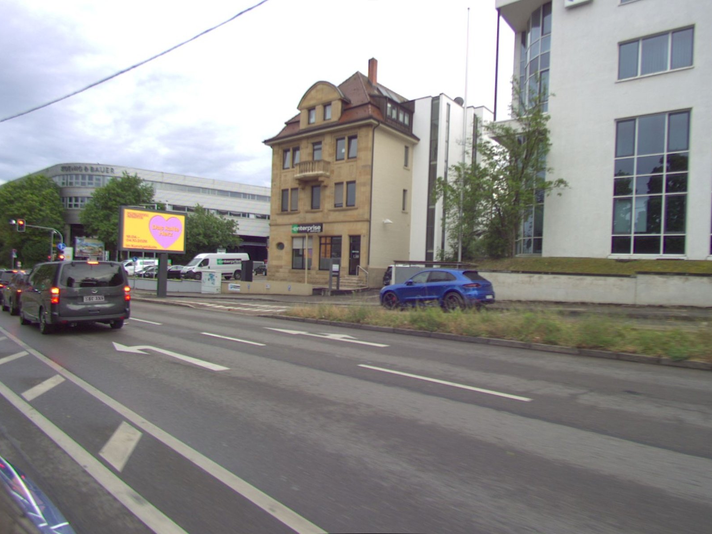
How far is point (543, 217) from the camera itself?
2140cm

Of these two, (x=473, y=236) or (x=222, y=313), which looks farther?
(x=473, y=236)

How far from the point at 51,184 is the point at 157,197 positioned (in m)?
15.2

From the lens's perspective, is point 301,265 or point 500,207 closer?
point 500,207

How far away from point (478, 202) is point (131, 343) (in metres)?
15.4

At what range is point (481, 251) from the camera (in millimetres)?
26616

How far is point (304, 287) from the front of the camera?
108 ft

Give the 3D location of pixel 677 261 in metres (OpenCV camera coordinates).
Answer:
(12.58, -0.21, 16.82)

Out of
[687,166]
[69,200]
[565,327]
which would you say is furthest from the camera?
[69,200]

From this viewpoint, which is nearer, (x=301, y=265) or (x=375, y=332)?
(x=375, y=332)

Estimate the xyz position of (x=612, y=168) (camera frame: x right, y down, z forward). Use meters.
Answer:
(11.57, -4.32, 19.53)

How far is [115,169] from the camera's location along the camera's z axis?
2914 inches

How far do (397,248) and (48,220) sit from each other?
2434 inches

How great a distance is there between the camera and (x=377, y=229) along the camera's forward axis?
3032cm

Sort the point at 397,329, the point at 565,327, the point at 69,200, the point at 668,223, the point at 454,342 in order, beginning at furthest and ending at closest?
the point at 69,200 → the point at 668,223 → the point at 397,329 → the point at 454,342 → the point at 565,327

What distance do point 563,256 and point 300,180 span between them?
18832 mm

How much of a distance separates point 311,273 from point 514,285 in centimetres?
1711

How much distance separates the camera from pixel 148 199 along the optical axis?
7216cm

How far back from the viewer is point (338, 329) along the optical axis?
1291 cm

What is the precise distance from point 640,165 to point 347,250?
1779cm

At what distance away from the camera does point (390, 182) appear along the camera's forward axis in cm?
3139

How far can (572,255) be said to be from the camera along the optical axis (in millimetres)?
20507

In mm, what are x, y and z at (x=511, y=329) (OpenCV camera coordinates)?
(3368, 1297, 9428)
